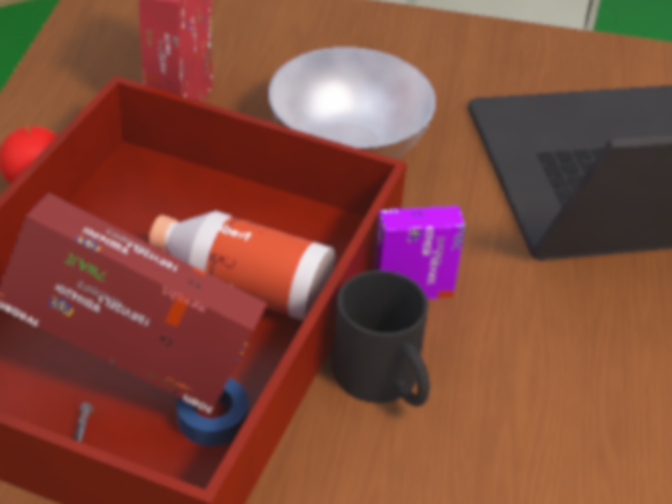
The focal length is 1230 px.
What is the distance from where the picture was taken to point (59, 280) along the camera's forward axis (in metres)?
0.917

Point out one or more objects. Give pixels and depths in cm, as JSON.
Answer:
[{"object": "bowl", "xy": [355, 100], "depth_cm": 127.1}, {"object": "box", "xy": [179, 27], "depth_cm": 114.9}]

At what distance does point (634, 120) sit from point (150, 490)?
68.3 centimetres

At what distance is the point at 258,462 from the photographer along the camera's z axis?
0.926 meters

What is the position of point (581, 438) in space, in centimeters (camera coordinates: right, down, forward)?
(19.7, 14.9, 99.0)

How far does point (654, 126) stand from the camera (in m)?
1.276

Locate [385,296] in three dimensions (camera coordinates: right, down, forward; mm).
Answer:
(41, 37, 1016)

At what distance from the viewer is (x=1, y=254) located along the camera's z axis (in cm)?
106.3

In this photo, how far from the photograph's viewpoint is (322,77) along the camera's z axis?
4.141 feet

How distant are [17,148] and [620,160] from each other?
54.2 centimetres

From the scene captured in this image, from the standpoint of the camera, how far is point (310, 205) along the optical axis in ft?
3.837

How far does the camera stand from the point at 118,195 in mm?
1164

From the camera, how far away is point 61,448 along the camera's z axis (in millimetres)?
866
